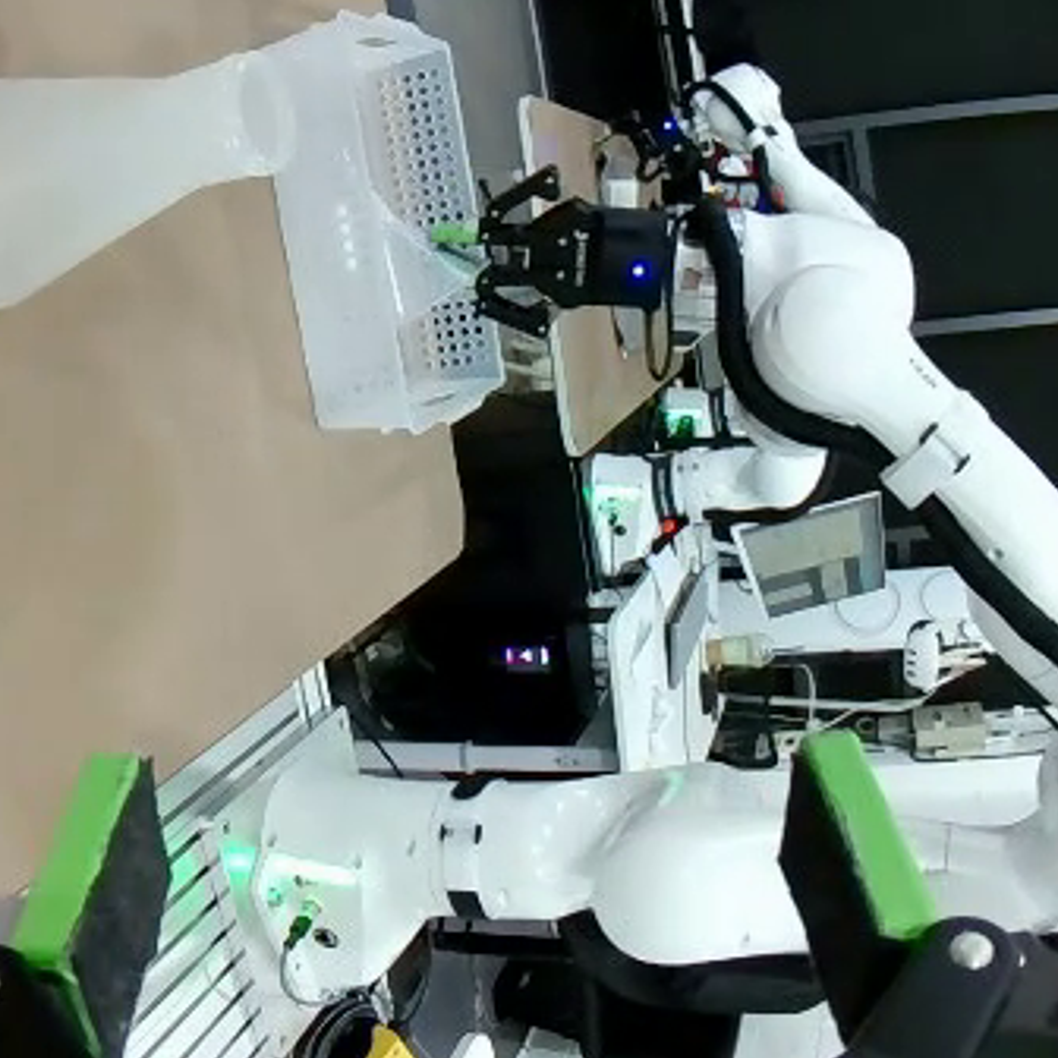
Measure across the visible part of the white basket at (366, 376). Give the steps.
Physical size ≈ 28.3 cm
Edges: (346, 13), (413, 430)
Apparent size = √((413 - 346)² + (430 - 13)²) = 422 px
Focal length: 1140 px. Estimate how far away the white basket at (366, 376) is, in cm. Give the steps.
Depth = focal length · physical size / apparent size = 1140 · 28.3 / 422 = 76.5 cm
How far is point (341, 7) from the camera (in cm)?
87.2
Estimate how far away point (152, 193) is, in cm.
40.9
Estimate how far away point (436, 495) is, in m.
0.956
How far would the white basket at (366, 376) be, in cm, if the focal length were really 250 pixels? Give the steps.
Depth = focal length · physical size / apparent size = 250 · 28.3 / 422 = 16.8 cm
